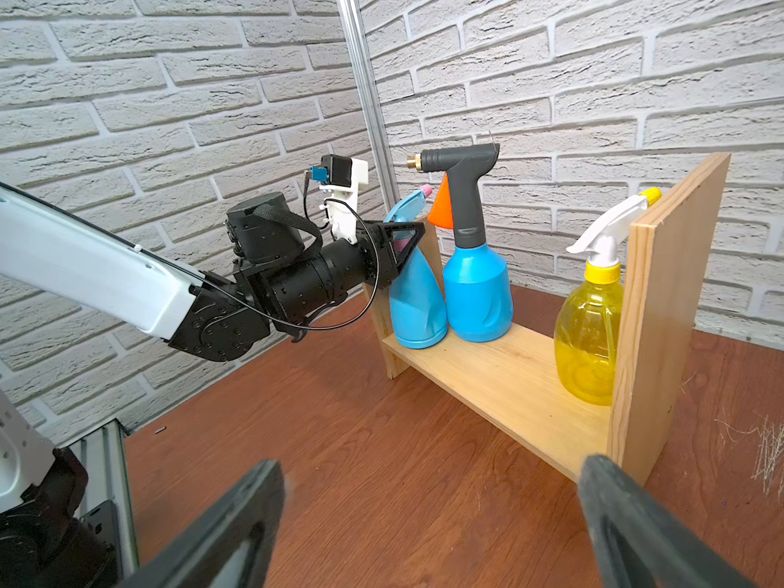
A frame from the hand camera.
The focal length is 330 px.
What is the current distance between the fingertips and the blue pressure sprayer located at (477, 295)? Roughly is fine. approx. 0.35 metres
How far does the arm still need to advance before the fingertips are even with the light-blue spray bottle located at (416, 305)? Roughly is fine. approx. 0.34 metres
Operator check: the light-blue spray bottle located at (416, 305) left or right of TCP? left
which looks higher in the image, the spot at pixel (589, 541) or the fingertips the fingertips
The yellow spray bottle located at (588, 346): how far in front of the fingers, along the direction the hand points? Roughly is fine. approx. 0.22 metres
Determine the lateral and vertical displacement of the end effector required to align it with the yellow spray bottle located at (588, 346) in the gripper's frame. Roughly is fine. right 0.15 metres, then down 0.11 metres
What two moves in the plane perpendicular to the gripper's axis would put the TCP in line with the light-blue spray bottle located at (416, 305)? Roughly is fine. left 0.03 metres, then down 0.14 metres
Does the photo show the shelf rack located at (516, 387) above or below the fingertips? above
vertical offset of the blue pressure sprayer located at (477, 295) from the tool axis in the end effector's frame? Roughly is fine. down 0.11 metres
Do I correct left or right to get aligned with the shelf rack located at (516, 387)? right
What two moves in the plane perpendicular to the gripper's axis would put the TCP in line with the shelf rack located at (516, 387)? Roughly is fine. right 0.10 metres, then down 0.19 metres
